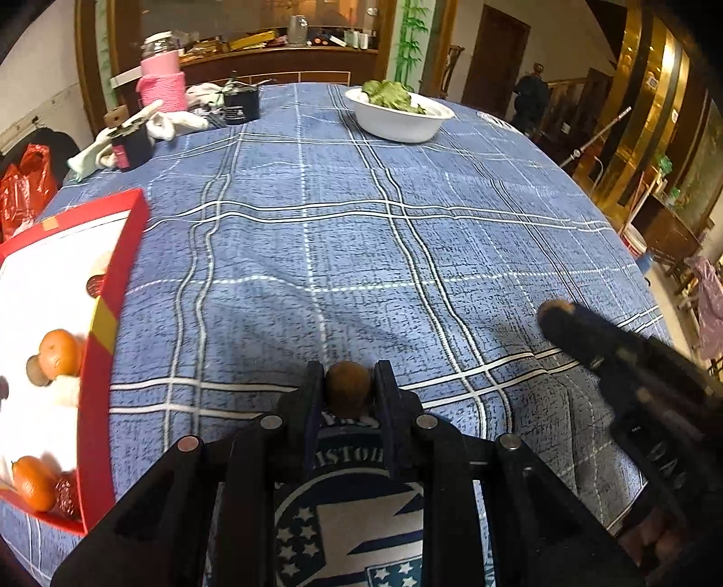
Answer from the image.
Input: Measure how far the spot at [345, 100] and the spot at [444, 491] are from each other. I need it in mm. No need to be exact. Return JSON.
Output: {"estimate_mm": 546}
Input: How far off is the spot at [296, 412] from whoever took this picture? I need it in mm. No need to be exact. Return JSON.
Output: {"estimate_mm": 85}
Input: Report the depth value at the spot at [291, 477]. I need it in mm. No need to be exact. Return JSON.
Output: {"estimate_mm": 63}
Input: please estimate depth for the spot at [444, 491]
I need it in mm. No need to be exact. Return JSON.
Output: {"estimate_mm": 51}
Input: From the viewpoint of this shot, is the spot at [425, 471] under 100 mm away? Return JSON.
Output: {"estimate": true}
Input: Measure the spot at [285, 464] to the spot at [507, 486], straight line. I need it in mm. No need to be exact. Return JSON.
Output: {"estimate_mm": 59}
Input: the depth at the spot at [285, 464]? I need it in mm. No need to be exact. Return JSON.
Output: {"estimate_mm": 65}
